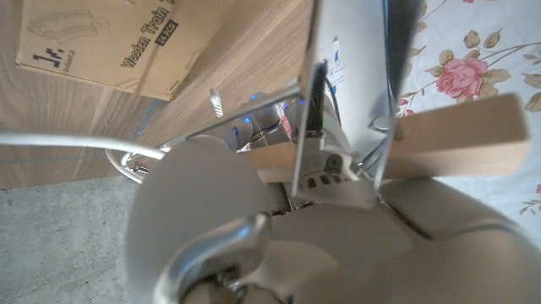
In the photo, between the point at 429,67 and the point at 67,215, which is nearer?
the point at 429,67

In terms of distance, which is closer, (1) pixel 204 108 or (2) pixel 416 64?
(2) pixel 416 64

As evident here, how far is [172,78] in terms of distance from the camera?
238 millimetres

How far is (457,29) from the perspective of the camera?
29.5 centimetres

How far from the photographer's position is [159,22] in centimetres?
17.1

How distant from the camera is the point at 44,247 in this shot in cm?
55.6

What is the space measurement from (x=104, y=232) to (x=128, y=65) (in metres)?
0.71

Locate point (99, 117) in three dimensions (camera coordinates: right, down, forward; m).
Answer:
(-0.335, -0.071, 0.377)

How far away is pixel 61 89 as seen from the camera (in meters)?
0.29

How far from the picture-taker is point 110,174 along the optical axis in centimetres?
69.1

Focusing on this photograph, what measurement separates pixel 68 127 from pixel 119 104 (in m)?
0.12

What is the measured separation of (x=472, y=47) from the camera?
286mm

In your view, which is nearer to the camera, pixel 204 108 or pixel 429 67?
pixel 429 67

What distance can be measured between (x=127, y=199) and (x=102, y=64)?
710mm

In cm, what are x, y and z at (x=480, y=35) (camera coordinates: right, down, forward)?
(32.0, -16.7, 28.1)

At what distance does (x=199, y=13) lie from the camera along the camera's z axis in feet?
0.57

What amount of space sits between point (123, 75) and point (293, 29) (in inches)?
10.40

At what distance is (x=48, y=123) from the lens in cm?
34.6

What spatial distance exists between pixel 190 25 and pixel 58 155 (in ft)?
1.74

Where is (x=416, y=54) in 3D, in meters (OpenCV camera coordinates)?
(0.263, -0.165, 0.329)

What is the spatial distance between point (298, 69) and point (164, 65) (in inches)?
12.42

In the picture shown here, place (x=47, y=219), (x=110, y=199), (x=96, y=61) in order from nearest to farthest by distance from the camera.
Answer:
(x=96, y=61) < (x=47, y=219) < (x=110, y=199)

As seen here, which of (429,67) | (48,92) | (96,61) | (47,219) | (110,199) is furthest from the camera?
(110,199)
